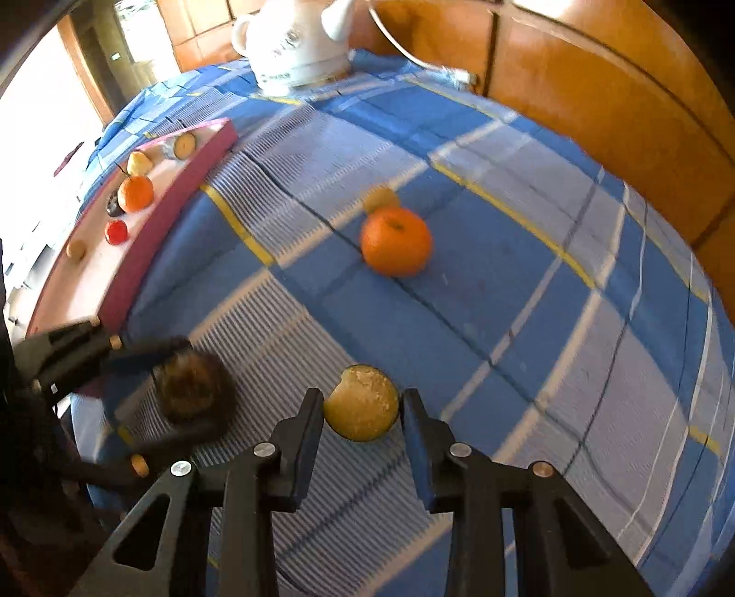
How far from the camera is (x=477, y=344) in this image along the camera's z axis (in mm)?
150

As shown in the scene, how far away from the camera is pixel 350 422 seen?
4.31 inches

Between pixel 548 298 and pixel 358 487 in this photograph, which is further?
pixel 548 298

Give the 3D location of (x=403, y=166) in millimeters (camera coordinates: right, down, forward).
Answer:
(35, -130, 209)

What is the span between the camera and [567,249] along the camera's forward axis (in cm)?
17.0

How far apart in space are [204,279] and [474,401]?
0.609 feet

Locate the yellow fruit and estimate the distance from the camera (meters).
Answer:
(362,403), 0.110 meters

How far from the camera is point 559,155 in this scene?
21.9 cm

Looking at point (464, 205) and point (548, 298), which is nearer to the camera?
point (548, 298)

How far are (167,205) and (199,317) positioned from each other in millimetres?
114

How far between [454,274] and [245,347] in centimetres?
13.3

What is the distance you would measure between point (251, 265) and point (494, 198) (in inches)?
7.45

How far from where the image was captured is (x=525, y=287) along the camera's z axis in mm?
162

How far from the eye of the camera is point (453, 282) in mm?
166

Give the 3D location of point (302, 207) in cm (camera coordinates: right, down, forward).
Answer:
(-4.4, -8.4, 19.4)

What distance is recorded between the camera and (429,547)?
0.345 feet

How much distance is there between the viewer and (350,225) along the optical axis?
0.186 metres

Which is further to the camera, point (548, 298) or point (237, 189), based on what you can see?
point (237, 189)
